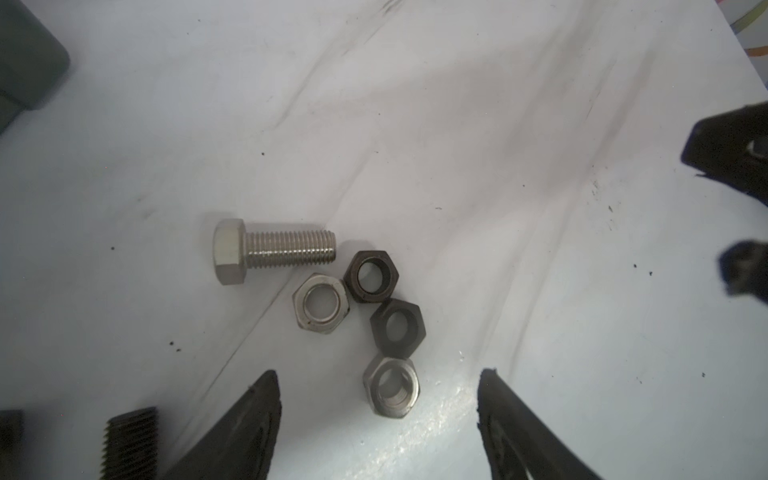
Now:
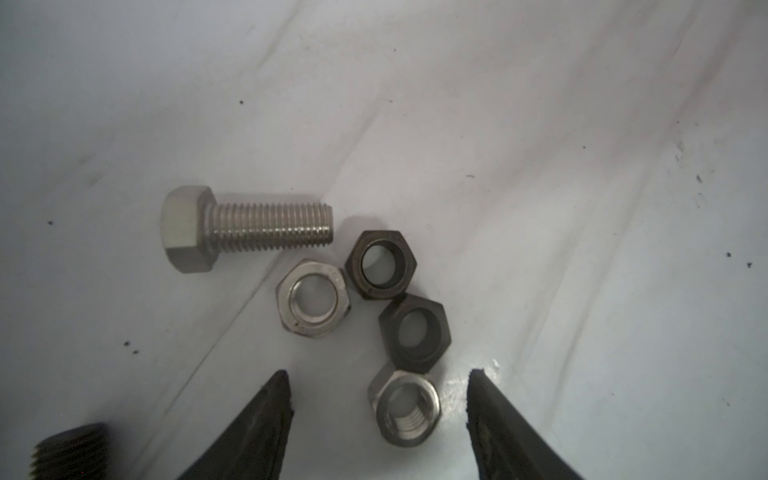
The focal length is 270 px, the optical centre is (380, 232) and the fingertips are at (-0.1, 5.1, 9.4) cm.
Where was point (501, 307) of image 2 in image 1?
[464, 308]
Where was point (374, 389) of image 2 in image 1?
[367, 374]
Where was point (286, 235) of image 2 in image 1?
[301, 254]
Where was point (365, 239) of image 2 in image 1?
[360, 257]
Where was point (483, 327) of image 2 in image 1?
[451, 324]
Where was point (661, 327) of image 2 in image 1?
[587, 323]
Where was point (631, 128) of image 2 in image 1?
[556, 171]
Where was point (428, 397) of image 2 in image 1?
[408, 376]
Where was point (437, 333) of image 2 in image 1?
[415, 327]
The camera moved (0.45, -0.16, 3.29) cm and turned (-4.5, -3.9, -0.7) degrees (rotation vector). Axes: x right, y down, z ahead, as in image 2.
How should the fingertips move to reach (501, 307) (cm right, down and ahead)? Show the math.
Match in image 1: (464, 308)
Lens distortion: small
Corrected for the turn = (464, 308) rotated by (4.5, 3.9, 0.7) degrees = (482, 288)
Parallax in x = 482 − 501 = -19 px
Pixels from centre = 482 − 380 = 102 px
Depth = (focal length × move right − pixels from centre × move ahead) ÷ parallax = (270 × 0.45 − 102 × 3.29) ÷ (-19) = (121.5 − 335.58) ÷ (-19) = -214.08 ÷ (-19) = 11.3 cm
Right of the camera ≈ 5.1 cm
Down from the camera ≈ 2.9 cm
Offset = (right, down, depth) − fingertips = (5.1, 2.9, 11.3) − (-0.1, 5.1, 9.4) = (5.2, -2.2, 1.9) cm
Between the fingers? no
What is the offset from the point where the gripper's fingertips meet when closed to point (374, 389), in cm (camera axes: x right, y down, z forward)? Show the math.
Match in image 1: (367, 374)
Lens distortion: small
Corrected for the turn = (367, 374) rotated by (4.5, 3.9, 0.7) degrees = (384, 348)
Parallax in y = 348 − 389 = -41 px
Pixels from centre = 348 − 232 = 116 px
Depth = (focal length × move down − pixels from centre × move ahead) ÷ parallax = (270 × (-0.16) − 116 × 3.29) ÷ (-41) = (-43.2 − 381.64) ÷ (-41) = -424.84 ÷ (-41) = 10.4 cm
Right of the camera ≈ -0.2 cm
Down from the camera ≈ 5.7 cm
Offset = (right, down, depth) − fingertips = (-0.2, 5.7, 10.4) − (-0.1, 5.1, 9.4) = (-0.1, 0.6, 1.0) cm
Between the fingers? maybe
